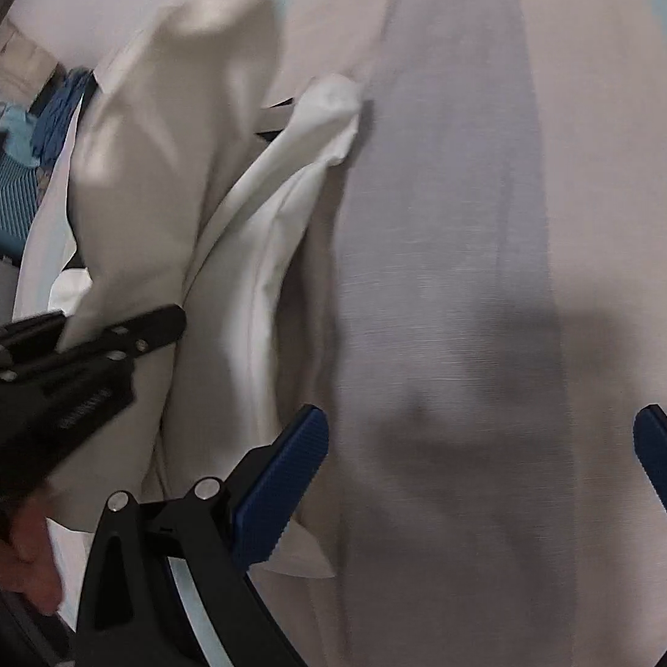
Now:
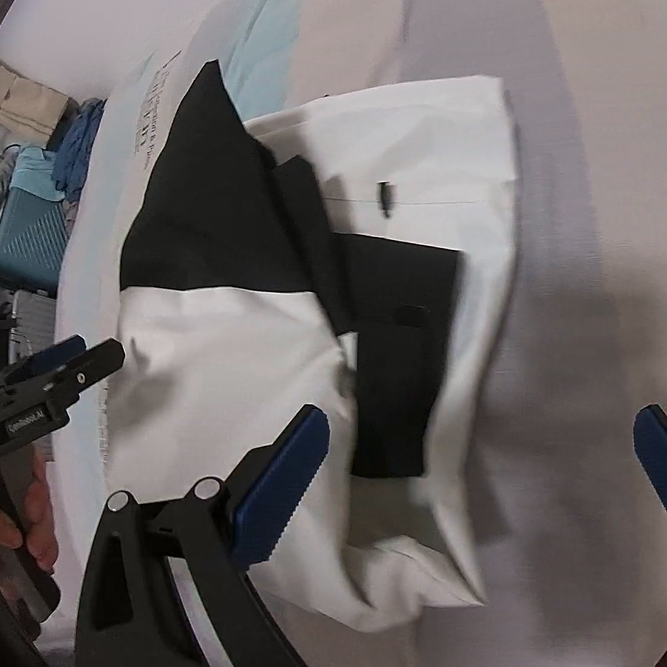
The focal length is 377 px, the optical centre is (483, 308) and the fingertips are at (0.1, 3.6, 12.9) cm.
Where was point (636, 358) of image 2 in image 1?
[585, 374]
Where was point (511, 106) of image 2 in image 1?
[477, 113]
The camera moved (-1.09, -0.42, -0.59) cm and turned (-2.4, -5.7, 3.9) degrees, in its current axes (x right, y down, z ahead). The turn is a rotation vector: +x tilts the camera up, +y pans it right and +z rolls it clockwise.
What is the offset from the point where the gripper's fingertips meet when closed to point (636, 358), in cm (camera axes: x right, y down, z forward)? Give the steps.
Same point in image 1: (585, 374)
Lens distortion: small
Corrected for the turn = (585, 374) rotated by (2.4, 5.7, -3.9) degrees = (630, 351)
Shift in y = 351 − 358 = -7 px, too small to triangulate
Depth ≈ 20.3 cm
Right of the camera ≈ 8.8 cm
Down from the camera ≈ 2.9 cm
Offset = (right, down, depth) − fingertips = (8.8, 2.9, 20.3) − (0.1, 3.6, 12.9) = (8.7, -0.7, 7.4) cm
Is that point where the fingertips would close? no
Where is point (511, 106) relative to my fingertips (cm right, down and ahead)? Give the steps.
Same point in image 1: (477, 113)
Lens distortion: too large to triangulate
Depth ≈ 25.6 cm
Right of the camera ≈ 2.1 cm
Down from the camera ≈ -15.3 cm
Offset = (right, down, depth) − fingertips = (2.1, -15.3, 25.6) − (0.1, 3.6, 12.9) = (2.0, -18.9, 12.7) cm
Is that point where the fingertips would close? no
